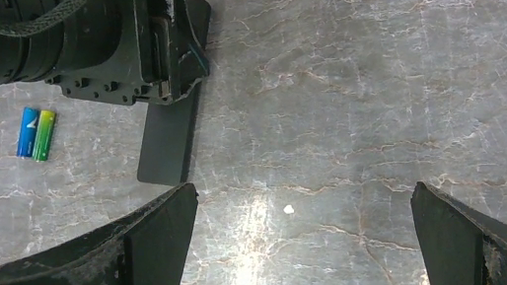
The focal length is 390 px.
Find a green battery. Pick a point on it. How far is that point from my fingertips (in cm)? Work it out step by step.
Where the fingertips would meet: at (302, 192), depth: about 14.9 cm
Green battery: at (47, 117), depth: about 32.5 cm
Ahead = object depth - fingertip depth = 32.5 - 14.9 = 17.6 cm
Right of the fingertips: about -21.9 cm
Down from the fingertips: about -4.2 cm
Distance = sqrt(ahead^2 + right^2 + down^2) = sqrt(17.6^2 + (-21.9)^2 + (-4.2)^2) = 28.4 cm
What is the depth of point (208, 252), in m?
0.289
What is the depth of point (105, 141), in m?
0.319
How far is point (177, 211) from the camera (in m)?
0.130
